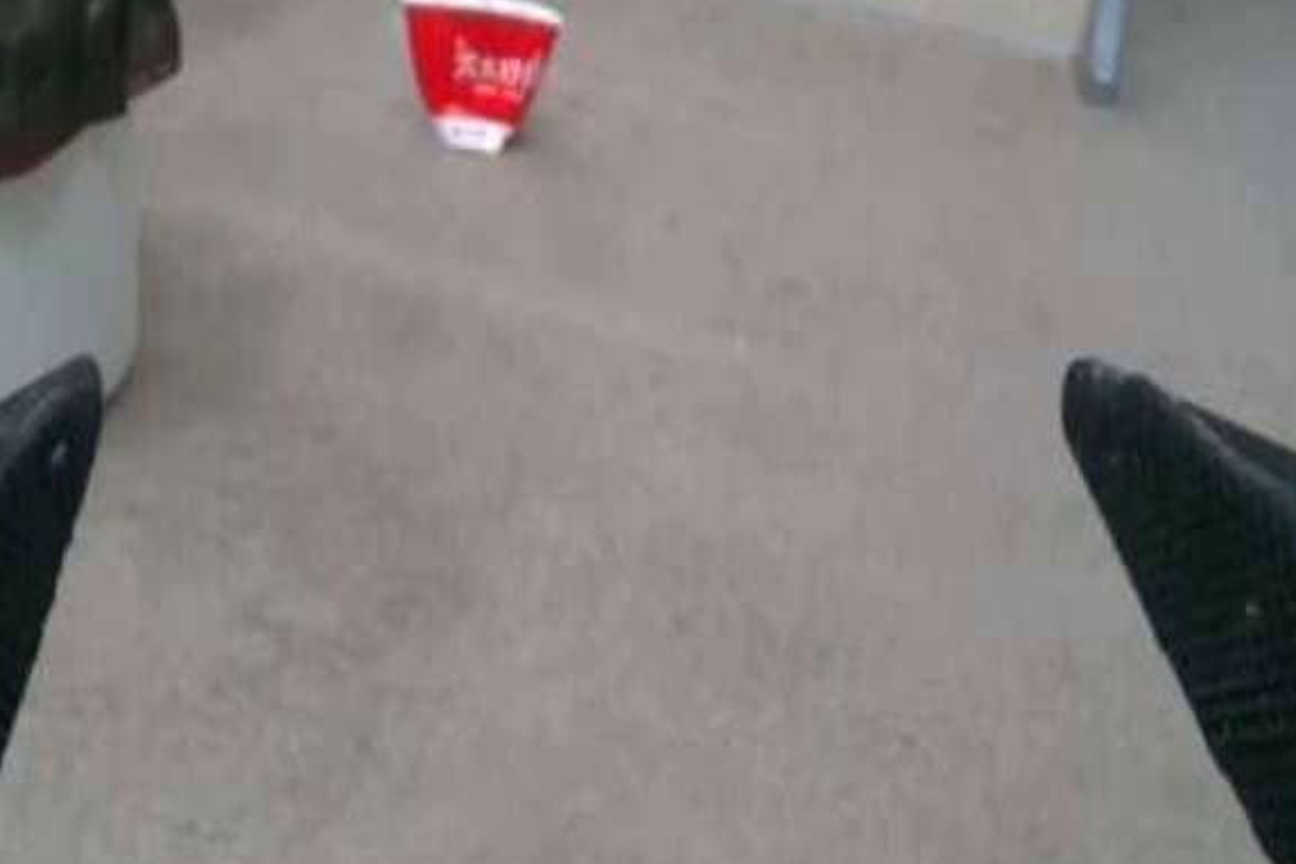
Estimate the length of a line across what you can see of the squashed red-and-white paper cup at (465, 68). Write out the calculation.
Real size ~ 12.4 cm
Edges: (411, 60), (538, 81)
Apparent size = sqrt((538 - 411)**2 + (81 - 60)**2) = 129 px
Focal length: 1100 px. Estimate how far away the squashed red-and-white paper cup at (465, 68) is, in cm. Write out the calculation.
Distance = focal length * real size / apparent size = 1100 * 12.4 / 129 = 105.7 cm
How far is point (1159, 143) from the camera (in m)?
1.21
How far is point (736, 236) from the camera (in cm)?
90.9
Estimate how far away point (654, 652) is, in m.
0.55
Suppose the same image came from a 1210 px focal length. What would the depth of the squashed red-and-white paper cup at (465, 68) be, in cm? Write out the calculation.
Distance = focal length * real size / apparent size = 1210 * 12.4 / 129 = 116.3 cm
